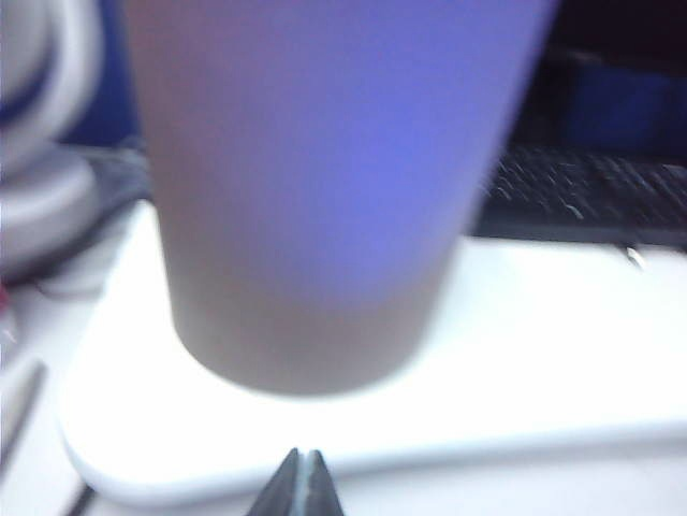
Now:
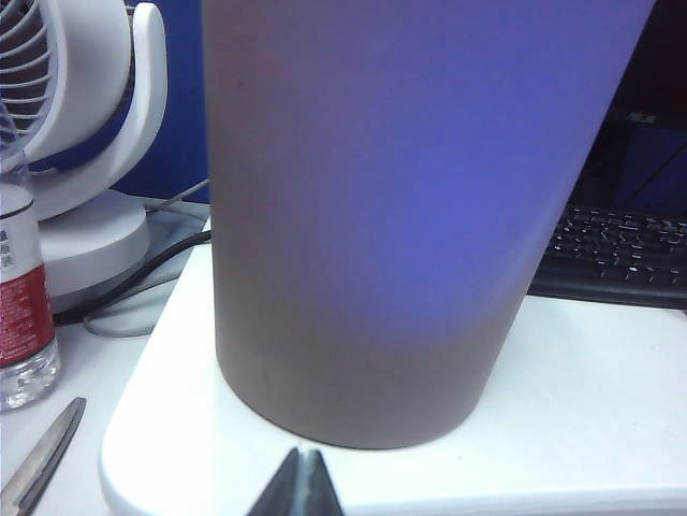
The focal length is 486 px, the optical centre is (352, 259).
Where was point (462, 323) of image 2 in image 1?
[396, 281]
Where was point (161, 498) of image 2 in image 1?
[123, 455]
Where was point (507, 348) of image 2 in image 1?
[449, 291]
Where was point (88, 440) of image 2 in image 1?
[51, 401]
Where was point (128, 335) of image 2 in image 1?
[82, 293]
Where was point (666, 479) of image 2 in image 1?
[583, 404]
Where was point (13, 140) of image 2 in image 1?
out of view
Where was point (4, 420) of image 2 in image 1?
out of view
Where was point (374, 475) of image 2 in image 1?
[322, 419]
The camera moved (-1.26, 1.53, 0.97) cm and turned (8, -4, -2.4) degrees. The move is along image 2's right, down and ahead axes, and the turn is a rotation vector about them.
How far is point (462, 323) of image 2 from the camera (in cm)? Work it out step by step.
Same point in image 1: (396, 281)
Lens distortion: small
Without the rotation = (396, 281) rotated by (-8, 4, 2.4) degrees = (429, 353)
Shift in x = 429 − 462 = -33 px
Pixels from centre = 429 − 352 = 77 px
Depth = (focal length × move right − pixels from centre × move ahead) ÷ shift = (486 × (-1.26) − 77 × 0.97) ÷ (-33) = (-612.36 − 74.69) ÷ (-33) = -687.05 ÷ (-33) = 20.8 cm
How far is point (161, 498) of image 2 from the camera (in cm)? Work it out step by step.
Same point in image 1: (123, 455)
Lens distortion: small
Without the rotation = (123, 455) rotated by (-8, 4, 2.4) degrees = (140, 522)
Shift in y = 522 − 498 = 24 px
Pixels from centre = 522 − 259 = 263 px
Depth = (focal length × move down − pixels from centre × move ahead) ÷ shift = (486 × 1.53 − 263 × 0.97) ÷ 24 = (743.58 − 255.11) ÷ 24 = 488.47 ÷ 24 = 20.4 cm
